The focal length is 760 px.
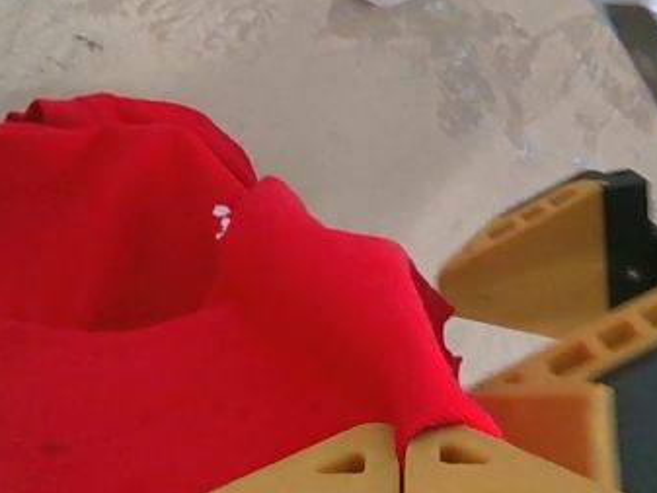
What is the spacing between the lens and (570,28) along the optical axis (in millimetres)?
525

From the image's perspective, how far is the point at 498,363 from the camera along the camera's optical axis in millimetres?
391

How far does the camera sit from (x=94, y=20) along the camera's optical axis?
33.3 centimetres

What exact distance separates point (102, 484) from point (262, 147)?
0.584 ft

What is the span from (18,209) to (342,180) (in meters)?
0.163

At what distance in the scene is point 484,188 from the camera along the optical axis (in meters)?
0.426

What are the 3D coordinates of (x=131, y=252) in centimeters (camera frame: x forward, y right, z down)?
(25.7, -6.4, 0.1)

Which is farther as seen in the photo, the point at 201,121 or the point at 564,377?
the point at 201,121

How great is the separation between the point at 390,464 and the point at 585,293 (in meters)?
0.183

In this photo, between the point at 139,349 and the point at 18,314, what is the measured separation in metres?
0.043

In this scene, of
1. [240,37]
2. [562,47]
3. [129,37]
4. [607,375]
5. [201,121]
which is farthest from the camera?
[562,47]

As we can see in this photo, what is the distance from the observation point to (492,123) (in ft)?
1.466

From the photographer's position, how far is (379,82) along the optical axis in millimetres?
410

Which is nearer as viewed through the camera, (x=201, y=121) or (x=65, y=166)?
(x=65, y=166)

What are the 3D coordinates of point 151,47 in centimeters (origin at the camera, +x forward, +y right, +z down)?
(34.4, -8.0, -9.0)

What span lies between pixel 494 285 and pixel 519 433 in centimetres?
8.8

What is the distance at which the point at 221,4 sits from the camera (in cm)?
37.1

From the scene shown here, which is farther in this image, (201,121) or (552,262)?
(201,121)

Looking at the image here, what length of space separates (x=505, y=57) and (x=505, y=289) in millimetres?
269

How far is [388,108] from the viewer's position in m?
0.407

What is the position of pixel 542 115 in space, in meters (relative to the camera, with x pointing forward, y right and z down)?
(0.476, 0.138, -0.084)

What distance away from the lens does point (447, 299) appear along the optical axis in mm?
254

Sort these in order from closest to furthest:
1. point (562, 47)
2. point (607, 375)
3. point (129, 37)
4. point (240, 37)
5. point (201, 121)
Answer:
point (607, 375), point (201, 121), point (129, 37), point (240, 37), point (562, 47)
